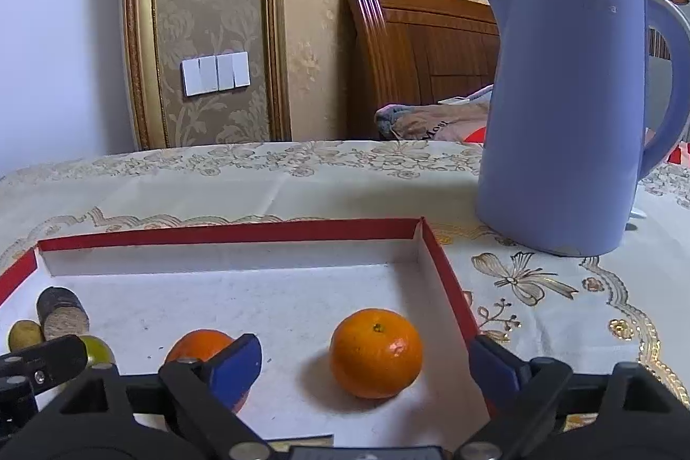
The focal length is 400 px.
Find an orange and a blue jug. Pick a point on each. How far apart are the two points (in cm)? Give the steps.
Orange: at (375, 348), depth: about 16.7 cm
Blue jug: at (565, 158), depth: about 26.7 cm
Offset in the image plane: about 18.5 cm
Depth offset = 26.7 - 16.7 = 10.0 cm
Straight-line distance = sqrt(offset in the image plane^2 + depth offset^2) = sqrt(18.5^2 + 10.0^2) = 21.0 cm
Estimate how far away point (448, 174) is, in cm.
44.7
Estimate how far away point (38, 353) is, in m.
0.119
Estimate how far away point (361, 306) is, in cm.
23.9
